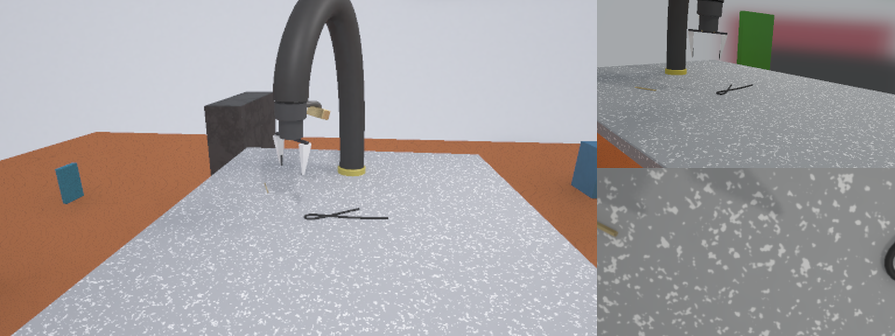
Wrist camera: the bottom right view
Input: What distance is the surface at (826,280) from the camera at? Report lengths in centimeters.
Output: 22.9 centimeters.
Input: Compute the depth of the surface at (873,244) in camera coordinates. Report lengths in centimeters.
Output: 21.5 centimeters.
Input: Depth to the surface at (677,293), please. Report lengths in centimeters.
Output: 26.0 centimeters.
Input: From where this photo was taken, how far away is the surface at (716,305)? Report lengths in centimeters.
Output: 25.5 centimeters.
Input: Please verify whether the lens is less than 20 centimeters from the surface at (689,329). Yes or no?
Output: No.
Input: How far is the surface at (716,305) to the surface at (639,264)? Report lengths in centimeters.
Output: 6.0 centimeters.
